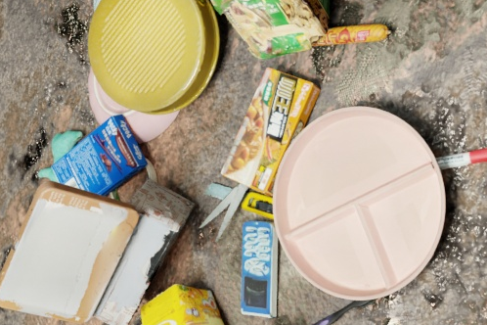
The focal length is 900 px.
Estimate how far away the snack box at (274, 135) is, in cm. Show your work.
Edges: (294, 75), (246, 187)
Real size: about 15.7 cm
Size in pixels = sqrt((294 - 246)^2 + (187 - 75)^2) = 122 px
Distance = focal length * real size / size in pixels = 900 * 15.7 / 122 = 115.8 cm
